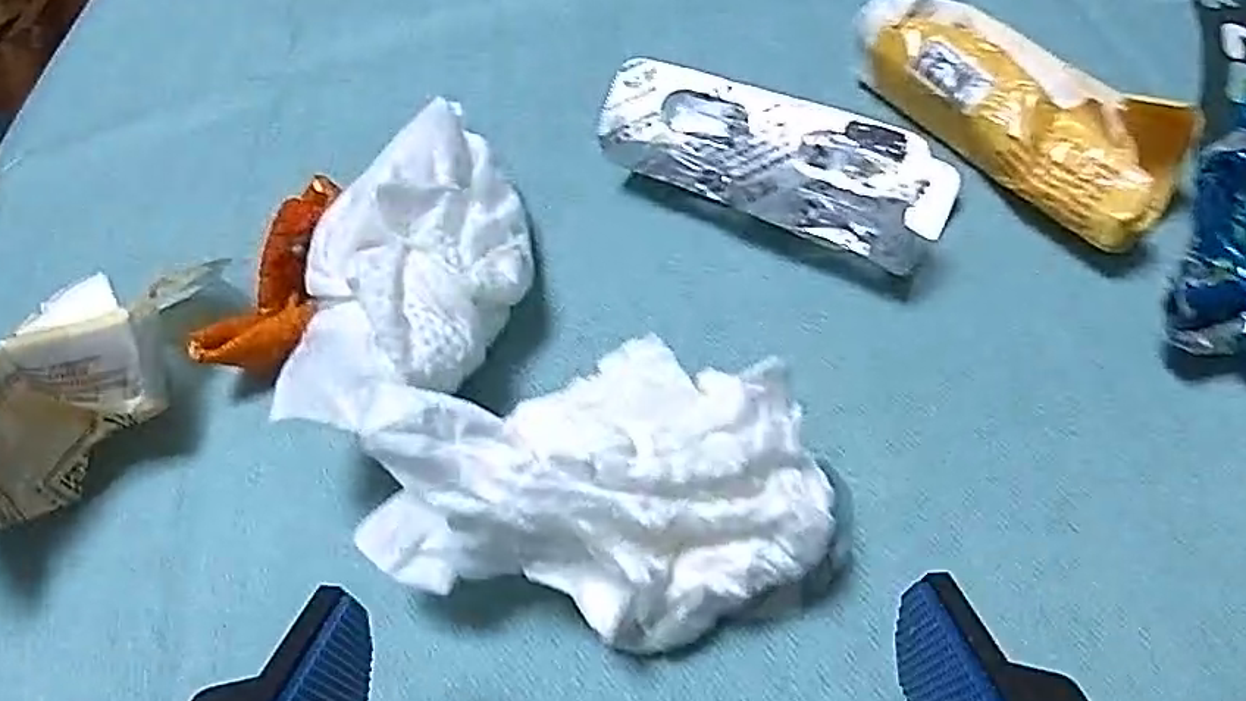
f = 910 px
If the screen darkens row by row starting at the bottom, which of the yellow wrapper near column 1023, row 108 or the orange scrap near column 275, row 299 goes dark first? the orange scrap
Which side of the crumpled white tissue near column 634, row 490, right or left in the camera view, faces away from the crumpled paper wrapper near column 33, row 416? right
To turn away from the yellow wrapper near column 1023, row 108, should the wrist camera pan right or left? left
Which direction, right or left, would you tug the yellow wrapper near column 1023, row 108 to get it nearer the middle of the image? left
To keep a tool well away from the crumpled paper wrapper near column 33, row 416, on which side of the silver blister pack near column 775, row 165 should it wait, right or left in the image? right
If a torch held at the camera lights two identical objects, which ends up lit more strongly, the orange scrap near column 275, row 299 or the crumpled white tissue near column 634, row 490? the crumpled white tissue
